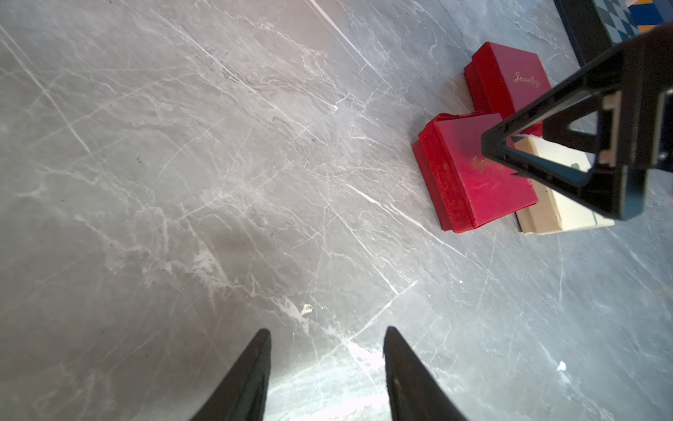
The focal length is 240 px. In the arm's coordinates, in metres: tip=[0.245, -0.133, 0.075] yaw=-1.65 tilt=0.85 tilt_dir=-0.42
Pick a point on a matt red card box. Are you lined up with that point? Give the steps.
Matt red card box: pixel (477, 193)
Spot straight below the gripper: (295, 320)
Error right in the picture ≈ 0.132 m
Error up in the picture ≈ 0.085 m
Picture right, in the arm's axes = (cos(yaw), sin(yaw)) = (cos(-1.65), sin(-1.65)) = (-0.079, -0.997)
Picture up, in the arm's axes = (-sin(yaw), cos(yaw)) = (0.997, -0.079)
Move = error right × picture right + error up × picture up = 0.132 × (-0.079, -0.997) + 0.085 × (0.997, -0.079) = (0.074, -0.138) m
New position = tip + move = (0.245, -0.133) + (0.074, -0.138) = (0.319, -0.271) m
Length of the move = √(0.074² + (-0.138)²) = 0.157 m
Lined up (within 0.02 m)? 0.157 ≥ 0.02, so no
